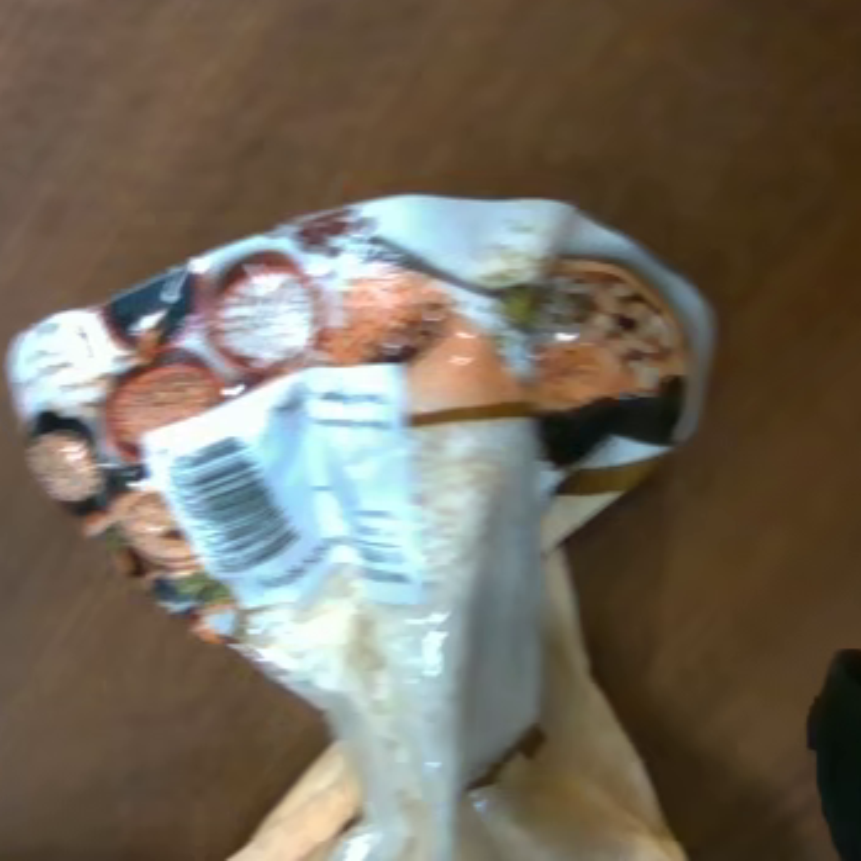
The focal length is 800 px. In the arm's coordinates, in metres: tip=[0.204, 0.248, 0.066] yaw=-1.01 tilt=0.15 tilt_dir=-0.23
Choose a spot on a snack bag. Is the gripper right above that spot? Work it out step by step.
Snack bag: at (319, 418)
Where the gripper would land: (393, 539)
Error right in the picture ≈ -0.011 m
Error up in the picture ≈ 0.020 m
Picture right, in the arm's axes = (cos(yaw), sin(yaw)) = (cos(-1.01), sin(-1.01)) = (0.532, -0.847)
Picture up, in the arm's axes = (-sin(yaw), cos(yaw)) = (0.847, 0.532)
Move = error right · picture right + error up · picture up = -0.011 · (0.532, -0.847) + 0.020 · (0.847, 0.532) = (0.011, 0.020) m
New position = tip + move = (0.204, 0.248) + (0.011, 0.020) = (0.215, 0.268) m
Distance to move = √(0.011² + 0.020²) = 0.023 m
Lined up (within 0.02 m)? 0.023 ≥ 0.02, so no
